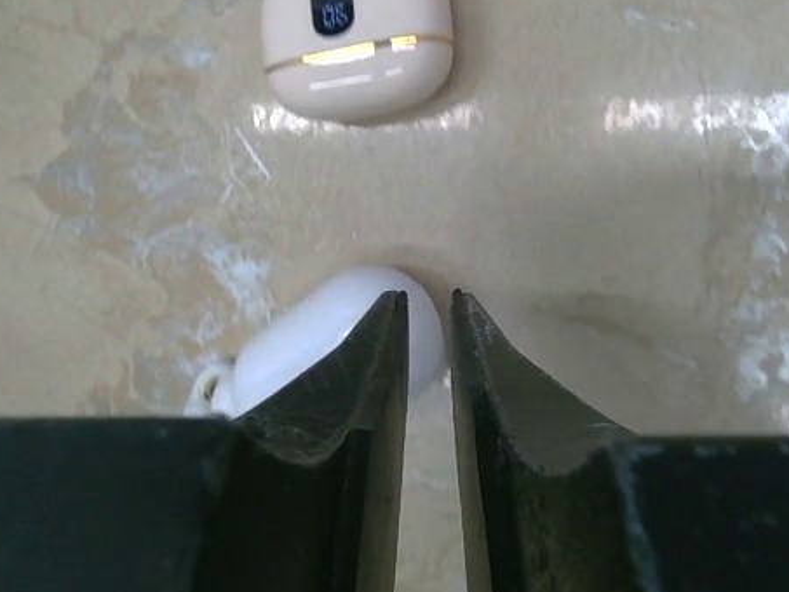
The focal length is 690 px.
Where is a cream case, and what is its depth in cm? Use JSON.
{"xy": [356, 18], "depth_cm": 17.3}
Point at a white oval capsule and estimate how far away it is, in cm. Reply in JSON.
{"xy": [317, 326], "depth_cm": 18.3}
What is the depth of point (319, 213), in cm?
20.6
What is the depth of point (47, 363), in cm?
24.8
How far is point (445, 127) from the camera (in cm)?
19.1
